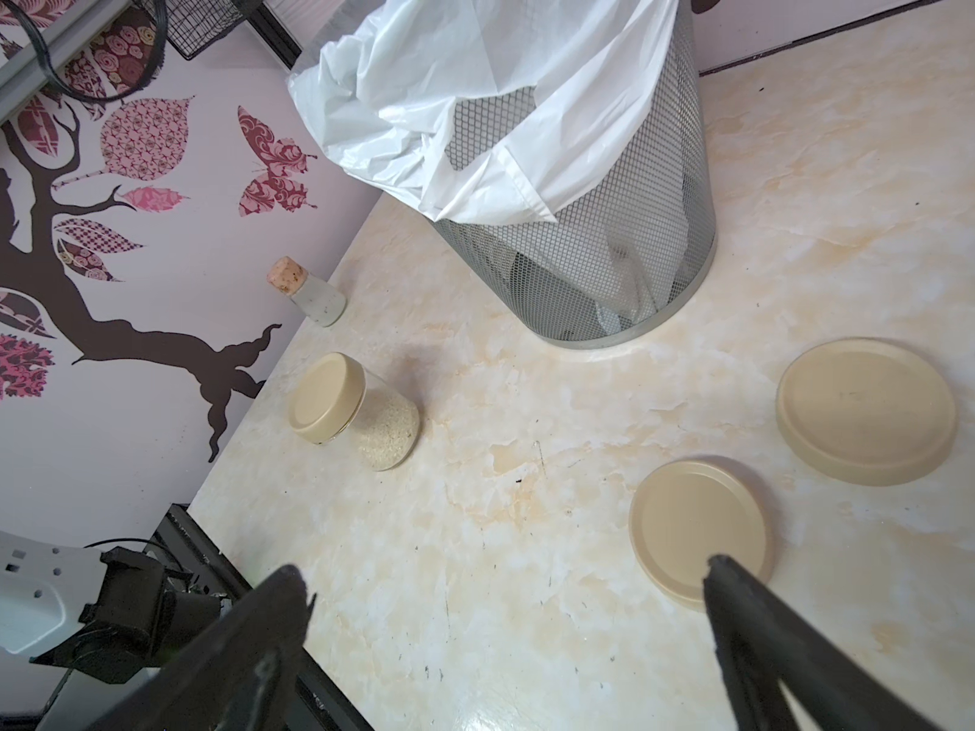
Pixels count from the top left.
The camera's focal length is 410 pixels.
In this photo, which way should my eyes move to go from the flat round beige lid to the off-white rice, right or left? left
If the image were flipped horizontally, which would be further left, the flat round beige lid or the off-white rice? the flat round beige lid
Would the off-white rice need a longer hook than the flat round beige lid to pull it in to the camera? yes
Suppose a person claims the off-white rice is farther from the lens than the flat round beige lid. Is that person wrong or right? right
